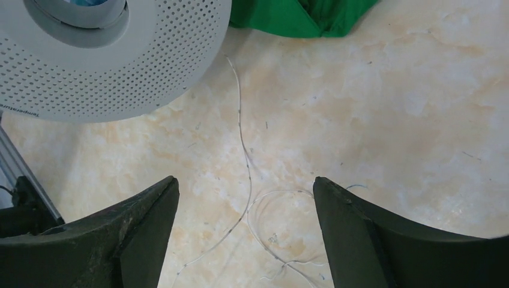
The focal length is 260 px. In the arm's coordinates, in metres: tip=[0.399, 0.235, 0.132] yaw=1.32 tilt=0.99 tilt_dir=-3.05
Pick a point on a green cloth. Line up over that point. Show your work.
Green cloth: pixel (289, 18)
Spot straight below the gripper: (304, 171)
Error right in the image: about -0.002 m
Error up in the image: about 0.134 m
Image right, in the arm's axes = (cos(yaw), sin(yaw)) = (cos(1.32), sin(1.32)) = (0.248, 0.969)
Image up, in the arm's axes = (-sin(yaw), cos(yaw)) = (-0.969, 0.248)
Move = error right * image right + error up * image up = -0.002 * (0.248, 0.969) + 0.134 * (-0.969, 0.248) = (-0.130, 0.031) m
New position = tip + move = (0.399, 0.235) + (-0.130, 0.031) = (0.269, 0.266) m
Distance to move = sqrt((-0.130)^2 + 0.031^2) = 0.134 m
Already lined up (within 0.02 m)? 0.134 >= 0.02, so no
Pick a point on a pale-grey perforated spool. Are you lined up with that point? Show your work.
Pale-grey perforated spool: pixel (71, 83)
Spot straight below the gripper: (304, 171)
Error right in the image: about -0.133 m
Error up in the image: about 0.067 m
Image right, in the arm's axes = (cos(yaw), sin(yaw)) = (cos(1.32), sin(1.32)) = (0.248, 0.969)
Image up, in the arm's axes = (-sin(yaw), cos(yaw)) = (-0.969, 0.248)
Move = error right * image right + error up * image up = -0.133 * (0.248, 0.969) + 0.067 * (-0.969, 0.248) = (-0.098, -0.112) m
New position = tip + move = (0.399, 0.235) + (-0.098, -0.112) = (0.301, 0.123) m
Distance to move = sqrt((-0.098)^2 + (-0.112)^2) = 0.149 m
Lined up (within 0.02 m)? 0.149 >= 0.02, so no
